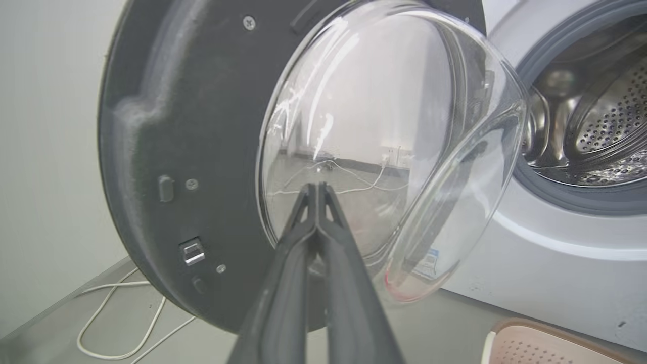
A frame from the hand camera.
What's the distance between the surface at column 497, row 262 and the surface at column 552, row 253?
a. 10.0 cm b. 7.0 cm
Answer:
a.
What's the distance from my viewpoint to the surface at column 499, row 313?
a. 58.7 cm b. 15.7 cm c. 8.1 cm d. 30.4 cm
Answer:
a.
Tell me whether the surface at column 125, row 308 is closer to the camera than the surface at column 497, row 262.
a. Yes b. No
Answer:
b.
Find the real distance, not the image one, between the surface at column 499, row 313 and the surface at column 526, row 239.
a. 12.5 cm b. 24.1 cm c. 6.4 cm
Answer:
b.
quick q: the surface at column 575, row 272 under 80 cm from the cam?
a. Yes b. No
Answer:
a.
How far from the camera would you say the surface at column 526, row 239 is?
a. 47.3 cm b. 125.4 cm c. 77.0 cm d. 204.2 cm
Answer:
a.
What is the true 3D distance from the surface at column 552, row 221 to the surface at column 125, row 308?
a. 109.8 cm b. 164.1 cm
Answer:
a.
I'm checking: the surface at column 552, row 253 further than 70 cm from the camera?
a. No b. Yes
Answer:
a.
